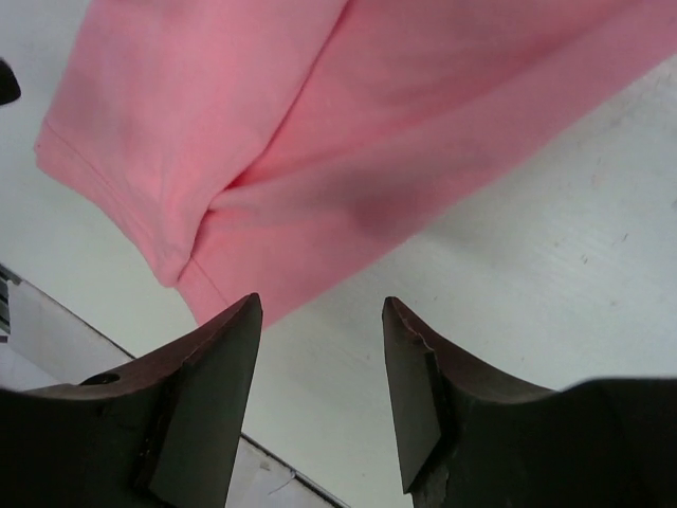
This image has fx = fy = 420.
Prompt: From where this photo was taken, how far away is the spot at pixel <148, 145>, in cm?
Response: 24cm

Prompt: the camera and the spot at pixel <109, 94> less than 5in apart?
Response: no

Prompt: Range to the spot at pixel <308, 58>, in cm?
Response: 18cm

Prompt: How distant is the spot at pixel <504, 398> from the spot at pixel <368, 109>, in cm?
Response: 15cm

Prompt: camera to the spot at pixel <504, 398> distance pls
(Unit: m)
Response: 0.06m

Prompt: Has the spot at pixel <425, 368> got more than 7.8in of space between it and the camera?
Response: no

